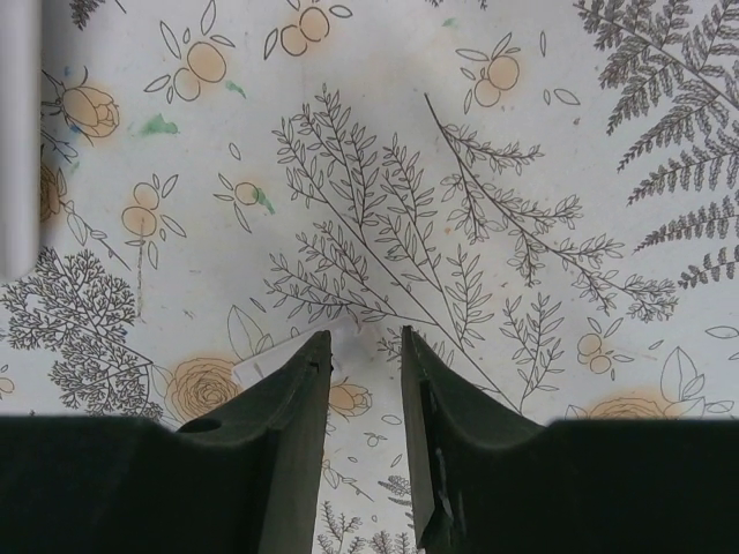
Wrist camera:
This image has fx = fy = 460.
What's the distance from my viewpoint to the spot at [628, 289] (millimeters)? No need to be exact.
Answer:
166 millimetres
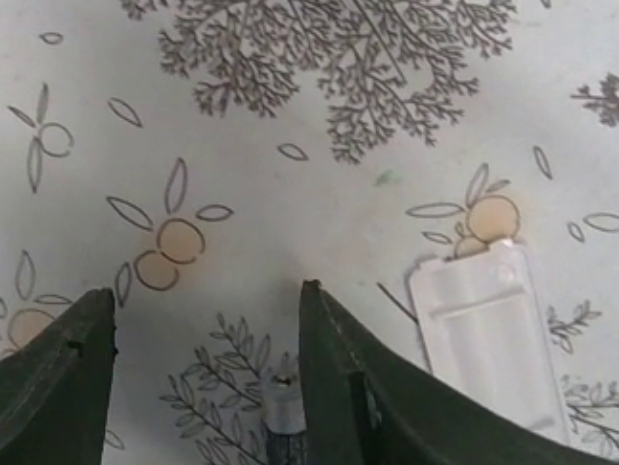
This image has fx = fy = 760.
What's the distance from my viewpoint to the spot at [152, 354] (millimeters)? No need to be exact.
Answer:
155 millimetres
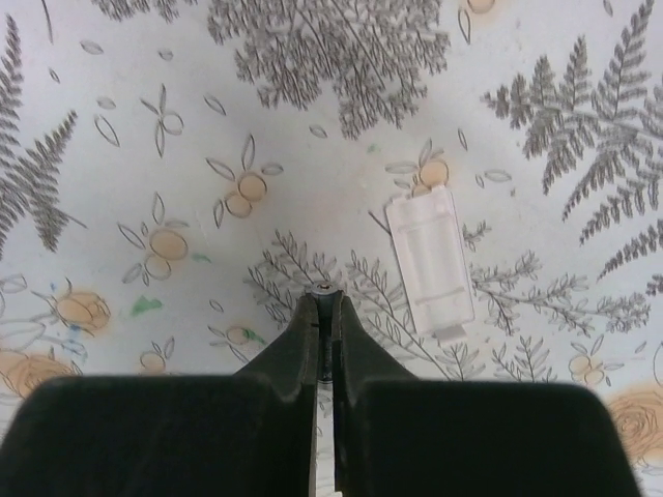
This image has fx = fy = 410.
What's the distance from my viewpoint to the spot at [621, 299] (millimeters)? No need to be exact.
Answer:
157 millimetres
